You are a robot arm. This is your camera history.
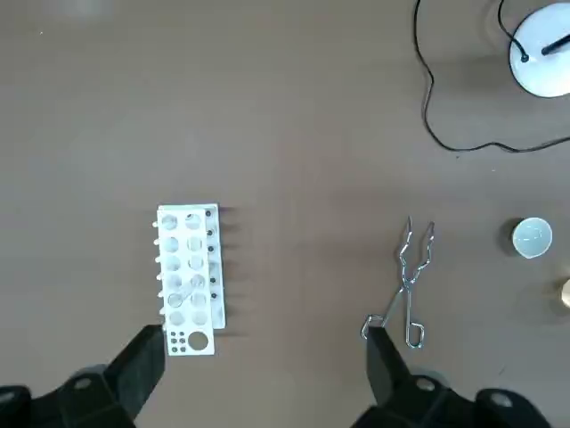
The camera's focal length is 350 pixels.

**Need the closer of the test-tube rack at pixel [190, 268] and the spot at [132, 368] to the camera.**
The spot at [132, 368].

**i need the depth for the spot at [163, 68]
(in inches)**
22.1 inches.

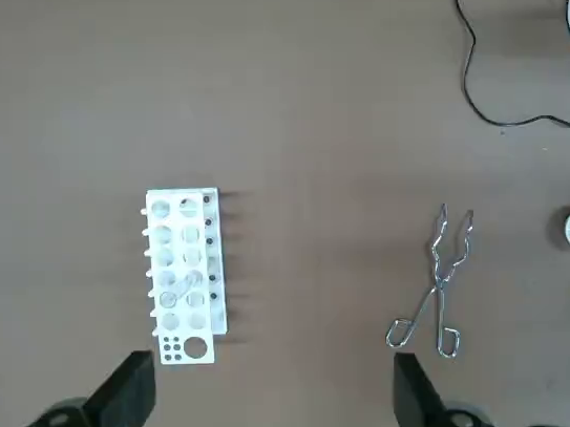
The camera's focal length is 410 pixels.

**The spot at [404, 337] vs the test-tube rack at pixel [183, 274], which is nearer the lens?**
The test-tube rack at pixel [183, 274].

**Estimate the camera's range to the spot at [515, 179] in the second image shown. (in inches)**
22.5 inches.

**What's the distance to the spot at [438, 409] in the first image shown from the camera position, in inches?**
3.4 inches.

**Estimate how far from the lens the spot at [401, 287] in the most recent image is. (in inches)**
23.6 inches.

